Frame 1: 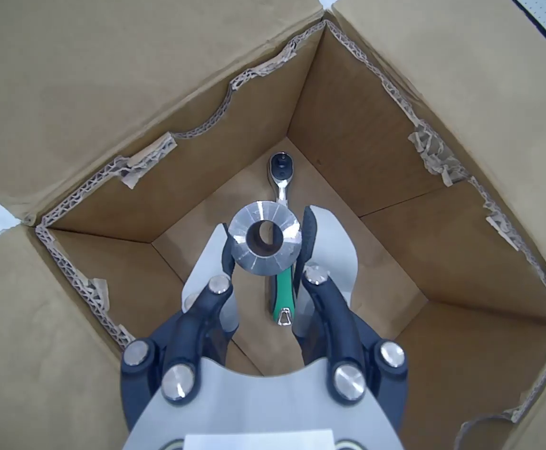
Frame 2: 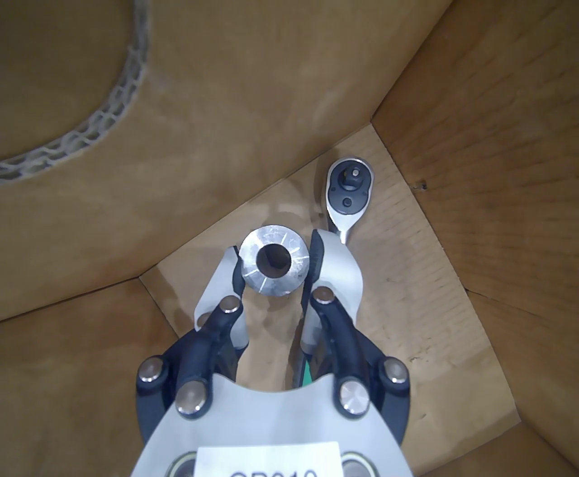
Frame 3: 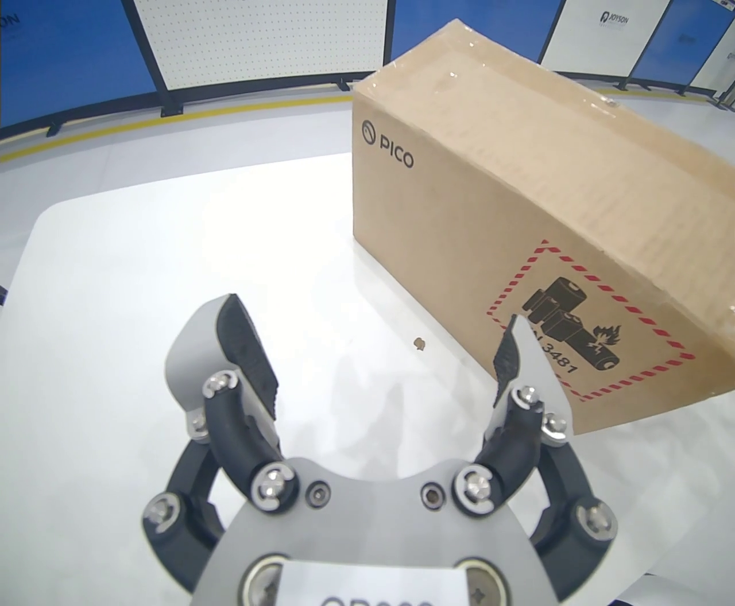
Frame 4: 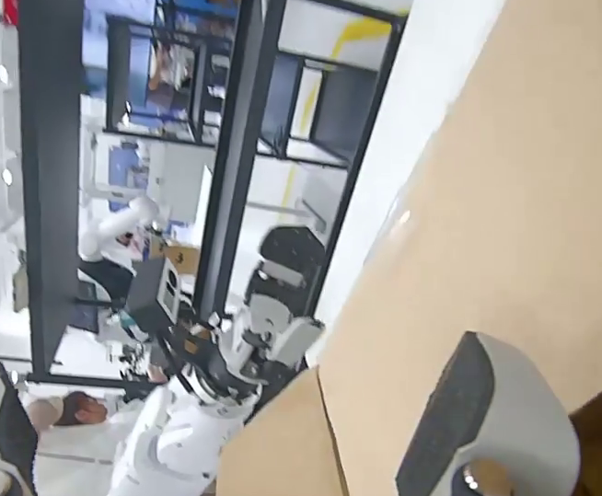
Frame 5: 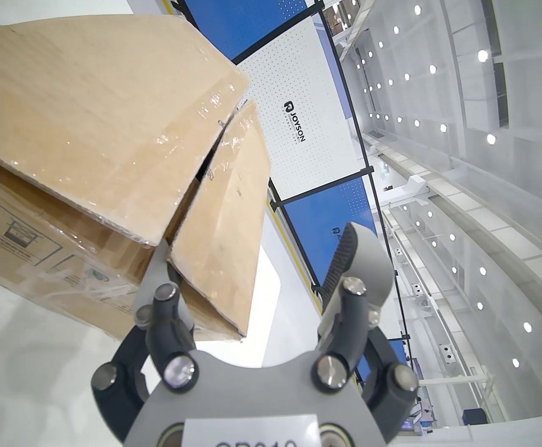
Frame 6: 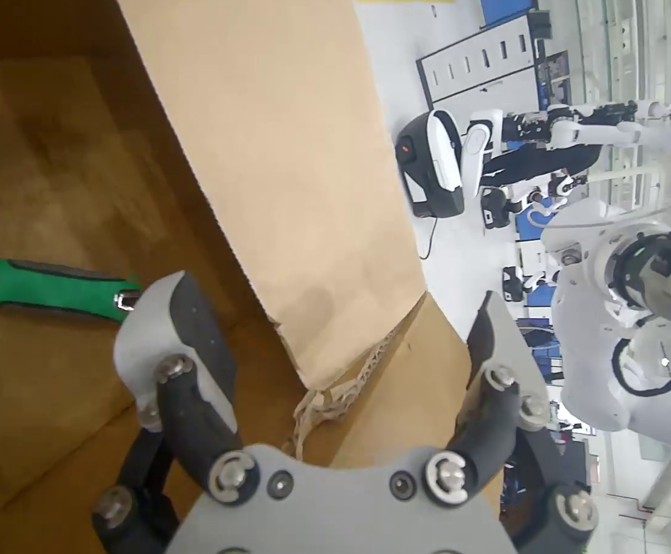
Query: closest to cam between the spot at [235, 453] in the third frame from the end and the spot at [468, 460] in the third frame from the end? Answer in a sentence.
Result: The spot at [468, 460] in the third frame from the end is closer.
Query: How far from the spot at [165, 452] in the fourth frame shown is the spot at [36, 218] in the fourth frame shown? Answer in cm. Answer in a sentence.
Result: That's roughly 43.0 centimeters.
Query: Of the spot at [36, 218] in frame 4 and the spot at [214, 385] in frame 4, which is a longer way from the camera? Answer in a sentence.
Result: That would be the spot at [36, 218] in frame 4.
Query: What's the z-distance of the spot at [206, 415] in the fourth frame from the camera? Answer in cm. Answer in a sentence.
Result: The spot at [206, 415] in the fourth frame sits about 40.7 centimeters away.
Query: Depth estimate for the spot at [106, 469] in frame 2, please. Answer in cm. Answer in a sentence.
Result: The depth is 10.6 centimeters.
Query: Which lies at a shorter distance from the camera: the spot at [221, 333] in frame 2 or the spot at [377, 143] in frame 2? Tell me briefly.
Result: The spot at [221, 333] in frame 2.
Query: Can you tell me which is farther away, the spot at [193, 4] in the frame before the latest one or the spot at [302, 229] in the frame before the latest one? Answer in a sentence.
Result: The spot at [302, 229] in the frame before the latest one is the more distant one.
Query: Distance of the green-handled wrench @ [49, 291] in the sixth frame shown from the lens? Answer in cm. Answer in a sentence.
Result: I'd say 15.1 centimeters.
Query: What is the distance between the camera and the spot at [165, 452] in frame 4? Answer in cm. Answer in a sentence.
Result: I'd say 43.1 centimeters.
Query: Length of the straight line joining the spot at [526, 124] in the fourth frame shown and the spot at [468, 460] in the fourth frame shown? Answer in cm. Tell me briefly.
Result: Just about 12.3 centimeters.
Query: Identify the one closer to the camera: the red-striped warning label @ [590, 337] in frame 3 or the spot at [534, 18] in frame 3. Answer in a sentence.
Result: It looks like the red-striped warning label @ [590, 337] in frame 3 is nearer.
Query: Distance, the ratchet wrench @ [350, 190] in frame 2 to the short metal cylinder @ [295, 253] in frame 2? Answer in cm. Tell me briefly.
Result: Roughly 6.2 centimeters in a straight line.
